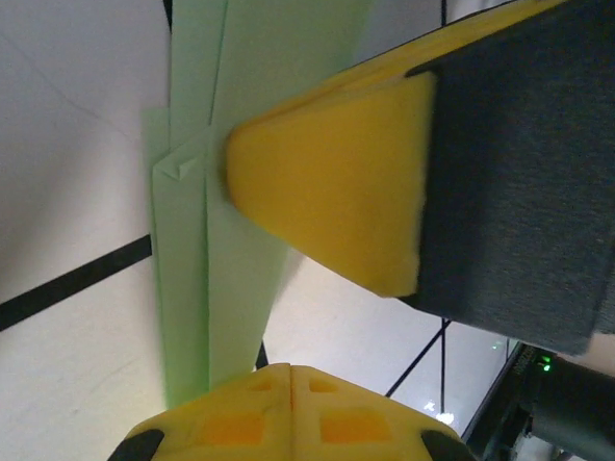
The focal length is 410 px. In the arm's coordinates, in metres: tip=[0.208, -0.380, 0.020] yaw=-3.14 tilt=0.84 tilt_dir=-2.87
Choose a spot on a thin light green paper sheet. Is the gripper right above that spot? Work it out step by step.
Thin light green paper sheet: pixel (289, 35)
Going straight down, the gripper lands at: (256, 369)
Error right in the picture ≈ 0.010 m
Error up in the picture ≈ 0.076 m
Picture right, in the arm's axes = (cos(yaw), sin(yaw)) = (cos(-3.14), sin(-3.14)) = (-1.000, -0.002)
Picture up, in the arm's axes = (-sin(yaw), cos(yaw)) = (0.002, -1.000)
Move = error right × picture right + error up × picture up = 0.010 × (-1.000, -0.002) + 0.076 × (0.002, -1.000) = (-0.010, -0.076) m
New position = tip + move = (0.208, -0.380) + (-0.010, -0.076) = (0.198, -0.456) m
Length of the move = √((-0.010)² + (-0.076)²) = 0.077 m
Lined up (within 0.02 m)? 0.077 ≥ 0.02, so no
